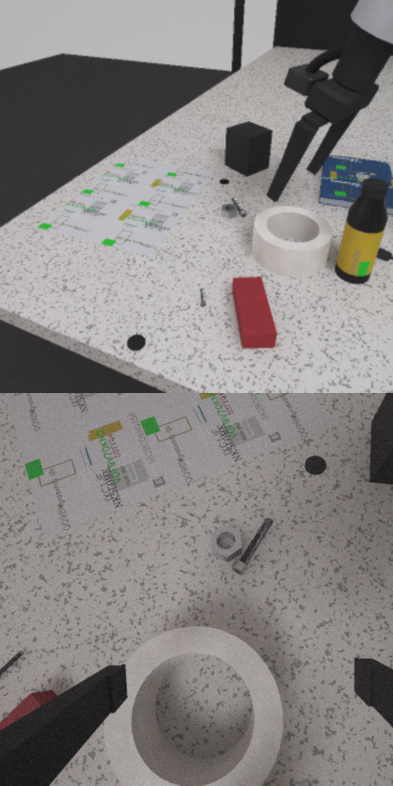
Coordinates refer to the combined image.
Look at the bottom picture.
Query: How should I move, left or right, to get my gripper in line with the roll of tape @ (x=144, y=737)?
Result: Left.
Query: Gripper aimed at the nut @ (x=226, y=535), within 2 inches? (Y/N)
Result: N.
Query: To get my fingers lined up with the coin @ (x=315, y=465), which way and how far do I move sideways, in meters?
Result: 0.073 meters to the right.
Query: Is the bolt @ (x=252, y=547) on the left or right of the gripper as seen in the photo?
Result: Right.
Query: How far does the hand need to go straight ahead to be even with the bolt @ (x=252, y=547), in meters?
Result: Around 0.114 meters.
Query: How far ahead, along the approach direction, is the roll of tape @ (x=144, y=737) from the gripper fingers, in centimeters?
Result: Around 5.0 centimeters.
